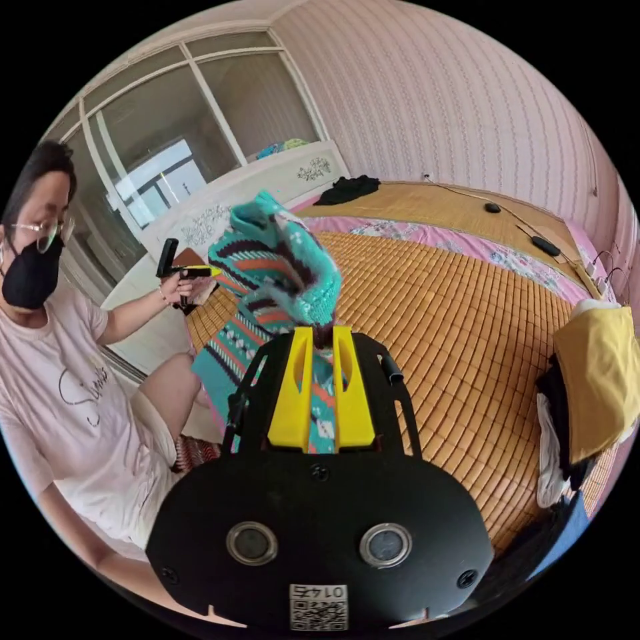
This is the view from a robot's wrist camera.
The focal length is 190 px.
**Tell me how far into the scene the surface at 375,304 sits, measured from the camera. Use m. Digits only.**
0.521

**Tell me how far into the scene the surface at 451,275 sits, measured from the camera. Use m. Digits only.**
0.492

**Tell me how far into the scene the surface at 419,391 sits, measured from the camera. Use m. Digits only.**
0.336

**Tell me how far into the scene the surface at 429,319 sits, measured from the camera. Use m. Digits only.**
0.428

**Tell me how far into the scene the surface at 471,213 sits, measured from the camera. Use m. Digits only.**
0.695

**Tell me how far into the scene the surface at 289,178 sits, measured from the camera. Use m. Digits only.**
1.312

